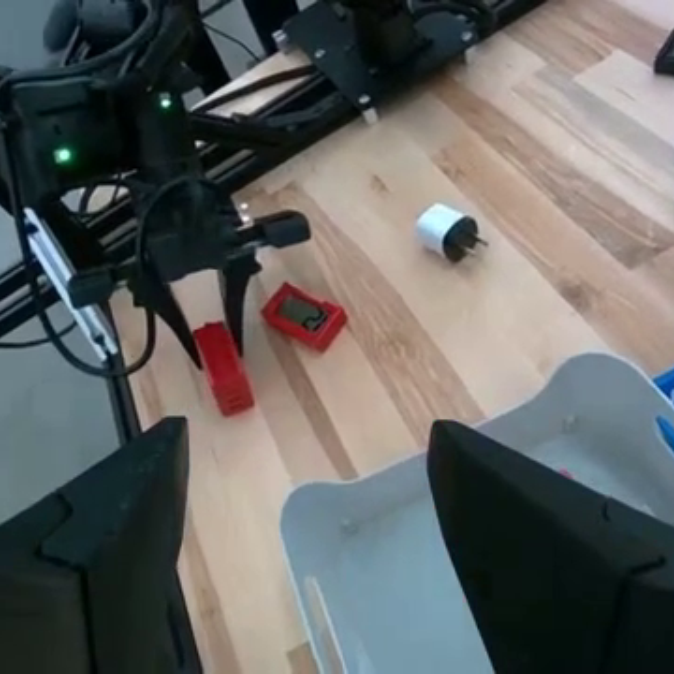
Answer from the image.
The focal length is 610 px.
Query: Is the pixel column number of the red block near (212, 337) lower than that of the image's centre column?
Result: yes
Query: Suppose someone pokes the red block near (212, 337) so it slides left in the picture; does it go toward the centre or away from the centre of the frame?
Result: away from the centre
